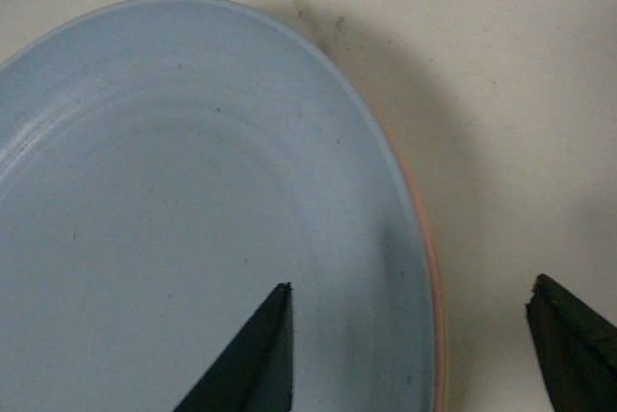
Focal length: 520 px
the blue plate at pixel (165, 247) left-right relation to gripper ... Left
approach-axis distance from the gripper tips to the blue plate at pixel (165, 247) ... 7.3 centimetres
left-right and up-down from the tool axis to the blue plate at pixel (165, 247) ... Left by 7.4 centimetres, then down by 4.7 centimetres
